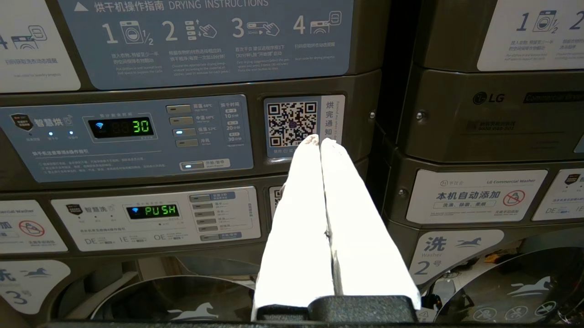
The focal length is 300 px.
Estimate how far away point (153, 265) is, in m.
0.52
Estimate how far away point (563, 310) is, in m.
0.71
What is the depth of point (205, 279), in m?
0.55
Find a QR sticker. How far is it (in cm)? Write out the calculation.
Position in the image: (293, 121)
Edge pixels: (268, 125), (316, 123)
Apparent span = √((316 − 268)² + (125 − 123)²) = 48 px
Physical span ≈ 6.2 cm
Distance = focal length × physical span ÷ apparent span = 300 × 6.2 ÷ 48 = 38.8 cm
